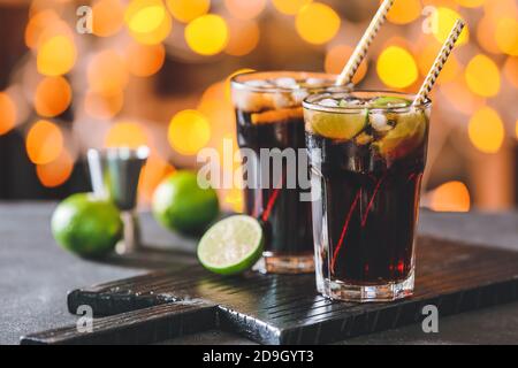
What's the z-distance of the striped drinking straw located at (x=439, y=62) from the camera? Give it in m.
Close to 0.986 m.
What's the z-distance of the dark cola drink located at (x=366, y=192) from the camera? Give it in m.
Close to 0.995 m.
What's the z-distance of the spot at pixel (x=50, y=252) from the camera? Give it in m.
Close to 1.218 m.
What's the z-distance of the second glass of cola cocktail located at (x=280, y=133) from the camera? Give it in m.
Close to 1.078 m.
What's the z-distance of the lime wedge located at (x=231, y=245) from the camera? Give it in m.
Close to 1.090 m.
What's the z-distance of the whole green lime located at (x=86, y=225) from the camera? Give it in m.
Close to 1.179 m.
